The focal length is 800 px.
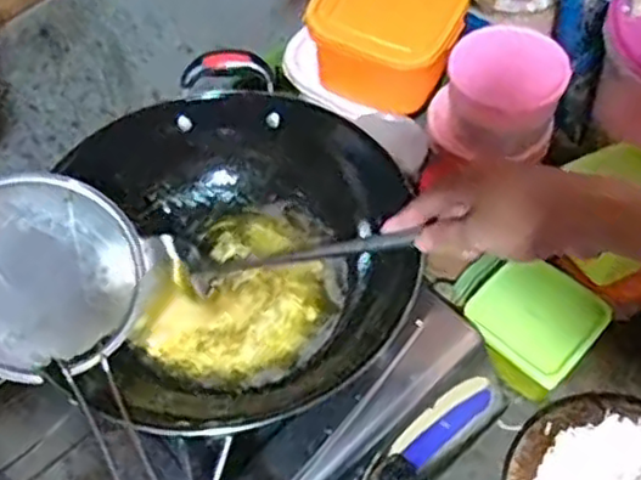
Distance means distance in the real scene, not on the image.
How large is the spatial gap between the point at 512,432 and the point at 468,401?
0.09 meters

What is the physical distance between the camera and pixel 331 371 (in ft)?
2.08

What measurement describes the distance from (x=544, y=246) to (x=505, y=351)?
0.935 ft

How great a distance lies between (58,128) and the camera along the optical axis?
806mm

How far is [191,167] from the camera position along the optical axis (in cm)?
71.8

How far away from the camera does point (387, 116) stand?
2.751 ft

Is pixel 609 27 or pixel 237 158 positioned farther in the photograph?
pixel 609 27

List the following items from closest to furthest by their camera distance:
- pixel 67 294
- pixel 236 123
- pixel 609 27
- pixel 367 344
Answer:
pixel 67 294 < pixel 367 344 < pixel 236 123 < pixel 609 27

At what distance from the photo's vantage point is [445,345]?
69.1cm

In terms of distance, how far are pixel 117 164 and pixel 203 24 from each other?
0.23 metres

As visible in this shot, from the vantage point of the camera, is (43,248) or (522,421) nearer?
(43,248)

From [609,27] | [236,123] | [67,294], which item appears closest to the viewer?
[67,294]

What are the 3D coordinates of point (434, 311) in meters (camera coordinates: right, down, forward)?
(0.099, 0.062, 0.699)

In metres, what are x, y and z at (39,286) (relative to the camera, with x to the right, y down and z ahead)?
(-0.199, 0.033, 0.560)

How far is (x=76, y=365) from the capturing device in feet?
1.77

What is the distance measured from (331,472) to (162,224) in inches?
10.28

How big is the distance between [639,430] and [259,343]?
0.35 m

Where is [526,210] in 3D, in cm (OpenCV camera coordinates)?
(12.1, -1.7, 47.9)

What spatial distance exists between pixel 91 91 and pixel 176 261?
25.2cm

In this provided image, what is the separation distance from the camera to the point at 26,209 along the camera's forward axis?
1.887 feet

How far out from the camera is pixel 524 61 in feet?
2.59

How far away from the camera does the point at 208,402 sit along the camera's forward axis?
62.1 cm

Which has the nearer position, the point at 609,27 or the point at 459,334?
the point at 459,334
